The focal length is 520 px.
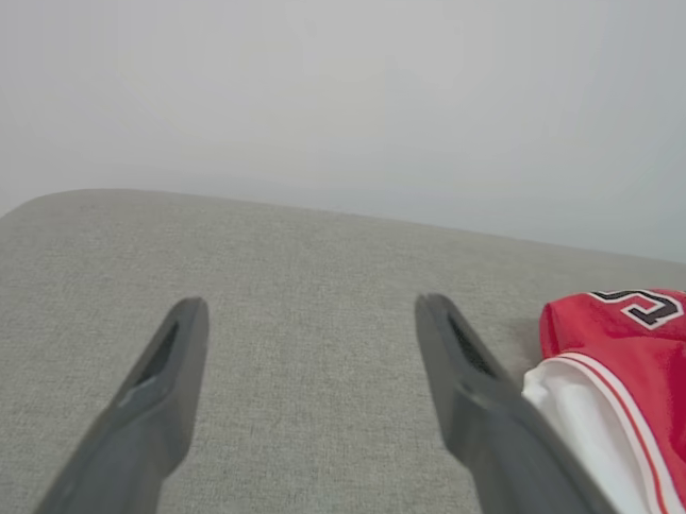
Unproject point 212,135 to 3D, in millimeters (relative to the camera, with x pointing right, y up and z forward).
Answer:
(-156, 144, 606)

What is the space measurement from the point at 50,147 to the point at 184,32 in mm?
224

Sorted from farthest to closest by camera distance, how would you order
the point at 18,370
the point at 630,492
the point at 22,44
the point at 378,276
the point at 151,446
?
the point at 22,44, the point at 378,276, the point at 18,370, the point at 630,492, the point at 151,446

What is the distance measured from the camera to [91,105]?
57.8 cm

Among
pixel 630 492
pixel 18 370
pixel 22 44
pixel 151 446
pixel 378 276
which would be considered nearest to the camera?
pixel 151 446

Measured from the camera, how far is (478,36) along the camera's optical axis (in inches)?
22.13

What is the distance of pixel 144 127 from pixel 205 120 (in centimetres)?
7.5

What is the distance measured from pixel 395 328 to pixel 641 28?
0.464 m

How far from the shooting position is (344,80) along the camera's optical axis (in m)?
0.579

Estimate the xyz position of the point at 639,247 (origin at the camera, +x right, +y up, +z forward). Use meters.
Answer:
(0.405, 0.012, 0.734)

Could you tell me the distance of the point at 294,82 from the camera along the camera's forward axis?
0.577m

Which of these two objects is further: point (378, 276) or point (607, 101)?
point (607, 101)

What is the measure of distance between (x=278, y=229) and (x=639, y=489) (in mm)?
313

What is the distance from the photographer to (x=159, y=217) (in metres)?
0.454

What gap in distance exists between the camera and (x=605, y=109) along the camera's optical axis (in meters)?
0.619

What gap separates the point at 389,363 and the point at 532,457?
26.8cm

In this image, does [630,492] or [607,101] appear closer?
[630,492]

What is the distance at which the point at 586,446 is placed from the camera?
246 mm

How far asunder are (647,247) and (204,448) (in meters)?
0.681

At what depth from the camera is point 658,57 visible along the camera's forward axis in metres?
0.587

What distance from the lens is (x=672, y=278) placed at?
0.478m

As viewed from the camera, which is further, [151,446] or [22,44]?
[22,44]

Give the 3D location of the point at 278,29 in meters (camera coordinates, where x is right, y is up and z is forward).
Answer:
(-0.070, 0.243, 0.544)
